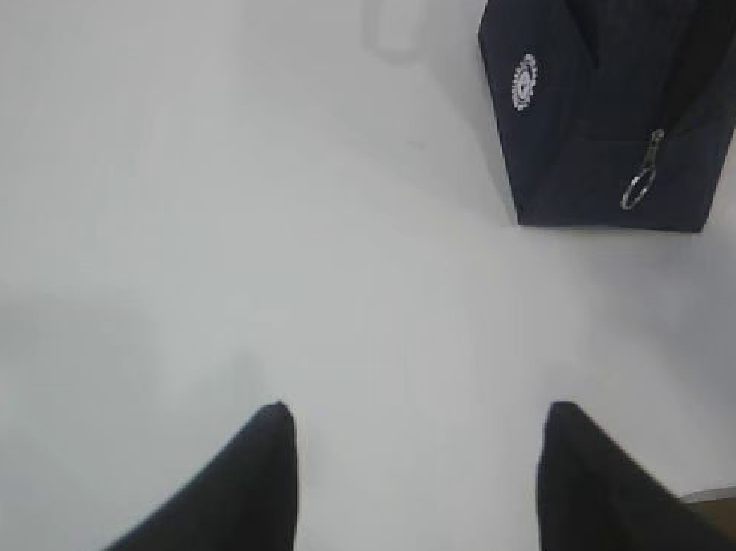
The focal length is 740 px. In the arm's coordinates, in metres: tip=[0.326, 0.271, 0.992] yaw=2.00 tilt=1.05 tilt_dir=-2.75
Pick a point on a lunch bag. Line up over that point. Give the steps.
Lunch bag: pixel (630, 92)
Where the gripper would land: below the picture
Gap right in the picture: about 0.122 m
Gap up in the picture: about 0.266 m
Picture right, in the arm's axes = (cos(yaw), sin(yaw)) = (cos(2.00), sin(2.00)) = (-0.416, 0.909)
Picture up, in the arm's axes = (-sin(yaw), cos(yaw)) = (-0.909, -0.416)
Move = gap right * picture right + gap up * picture up = 0.122 * (-0.416, 0.909) + 0.266 * (-0.909, -0.416) = (-0.293, 0.000) m
Target = tip + move = (0.326, 0.271) + (-0.293, 0.000) = (0.033, 0.271) m
Distance to move = sqrt((-0.293)^2 + 0.000^2) = 0.293 m
Lined up to begin with (within 0.02 m)? 0.293 >= 0.02, so no
